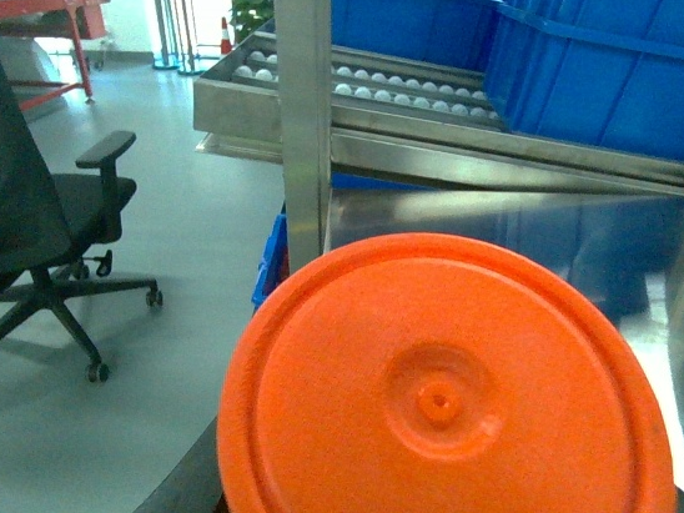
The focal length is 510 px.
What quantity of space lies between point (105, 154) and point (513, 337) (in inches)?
58.14

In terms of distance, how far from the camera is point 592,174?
28.80 inches

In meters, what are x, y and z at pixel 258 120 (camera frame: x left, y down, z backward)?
(0.116, -0.191, -0.711)

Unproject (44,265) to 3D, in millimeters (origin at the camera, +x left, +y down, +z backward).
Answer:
(776, 23, -1321)

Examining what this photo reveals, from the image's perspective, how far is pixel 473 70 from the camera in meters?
1.160

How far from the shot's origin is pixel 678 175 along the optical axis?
0.741 metres

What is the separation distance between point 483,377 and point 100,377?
1592mm

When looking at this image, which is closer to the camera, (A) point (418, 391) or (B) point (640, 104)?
(A) point (418, 391)

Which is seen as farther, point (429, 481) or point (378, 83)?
point (378, 83)

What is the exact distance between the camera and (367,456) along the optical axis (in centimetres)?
6.5

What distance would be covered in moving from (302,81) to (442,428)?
62.2 cm

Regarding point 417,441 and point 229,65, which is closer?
point 417,441

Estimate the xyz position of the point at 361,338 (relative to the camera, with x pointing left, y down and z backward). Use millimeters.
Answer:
(-3, 11, -67)

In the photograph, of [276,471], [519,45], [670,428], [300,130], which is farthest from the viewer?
[519,45]

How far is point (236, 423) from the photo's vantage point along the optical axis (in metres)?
0.064

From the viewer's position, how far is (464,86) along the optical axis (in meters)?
1.102

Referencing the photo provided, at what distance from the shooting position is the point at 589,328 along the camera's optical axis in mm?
66

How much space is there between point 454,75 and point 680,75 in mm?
493

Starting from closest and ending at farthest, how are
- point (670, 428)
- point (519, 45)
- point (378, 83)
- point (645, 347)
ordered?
point (670, 428), point (645, 347), point (519, 45), point (378, 83)

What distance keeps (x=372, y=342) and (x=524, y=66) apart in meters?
0.812

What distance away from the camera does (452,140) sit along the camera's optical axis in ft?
2.391

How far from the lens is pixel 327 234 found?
1.960 feet
